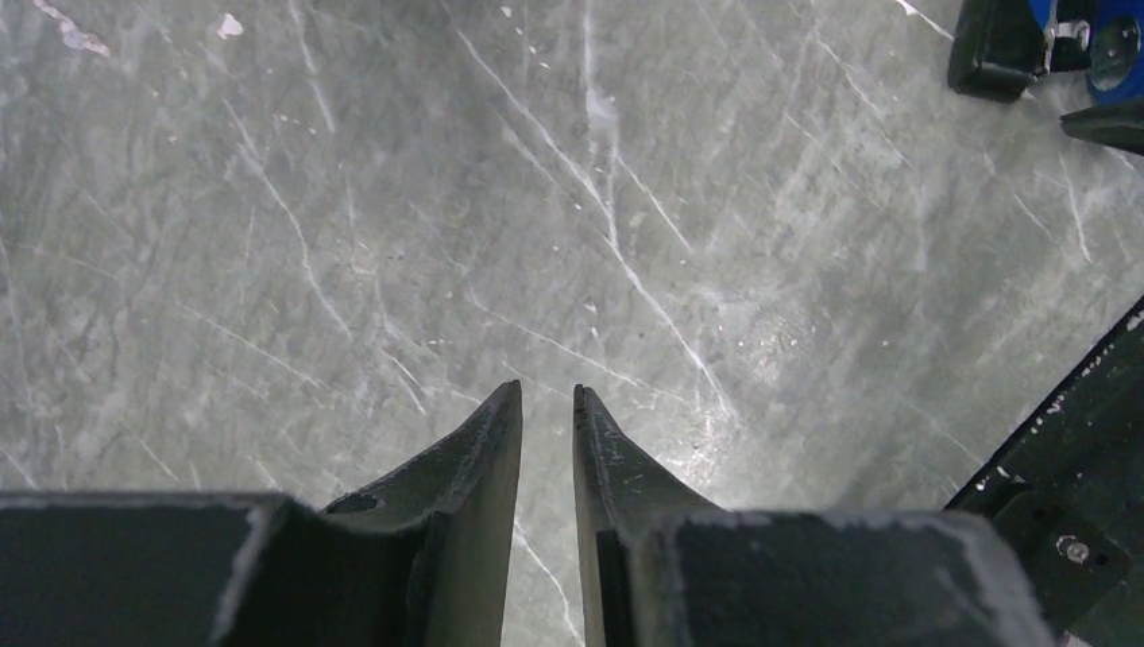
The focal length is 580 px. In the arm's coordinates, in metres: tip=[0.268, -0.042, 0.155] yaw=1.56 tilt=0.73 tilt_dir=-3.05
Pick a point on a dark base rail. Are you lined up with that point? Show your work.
Dark base rail: pixel (1066, 472)
Going straight down, the gripper lands at: (586, 315)
Offset right in the picture ~ 0.243 m
Offset up in the picture ~ -0.073 m
Picture right, in the arm's axes = (cos(yaw), sin(yaw)) = (cos(1.56), sin(1.56)) = (0.011, 1.000)
Picture up, in the arm's axes = (-sin(yaw), cos(yaw)) = (-1.000, 0.011)
Move = offset right * picture right + offset up * picture up = 0.243 * (0.011, 1.000) + (-0.073) * (-1.000, 0.011) = (0.076, 0.242) m
Target = tip + move = (0.268, -0.042) + (0.076, 0.242) = (0.344, 0.200) m
Length of the move = sqrt(0.076**2 + 0.242**2) = 0.254 m
Lined up (within 0.02 m)? 0.254 >= 0.02, so no
